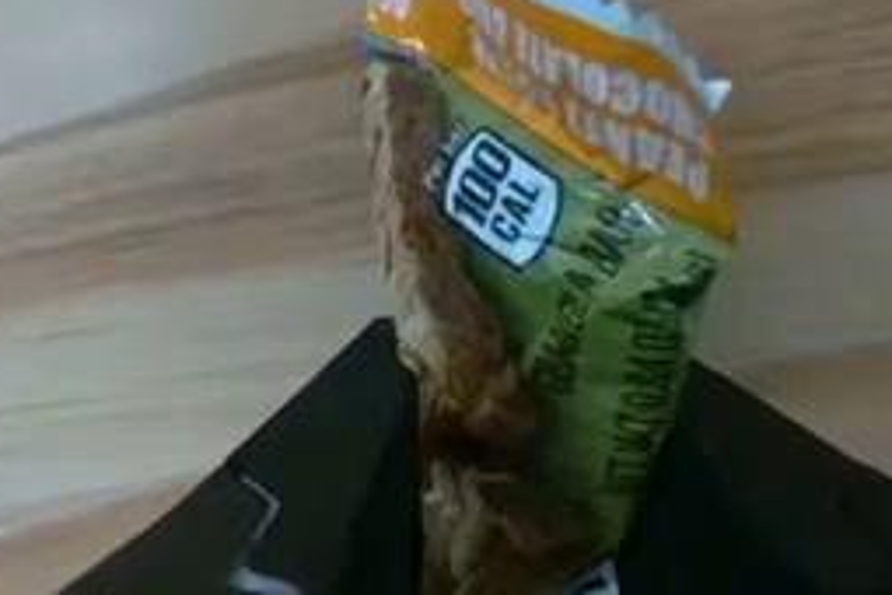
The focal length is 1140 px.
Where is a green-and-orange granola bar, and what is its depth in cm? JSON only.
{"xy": [543, 320], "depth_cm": 8.1}
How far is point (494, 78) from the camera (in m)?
0.08
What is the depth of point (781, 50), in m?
0.10
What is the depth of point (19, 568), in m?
0.14
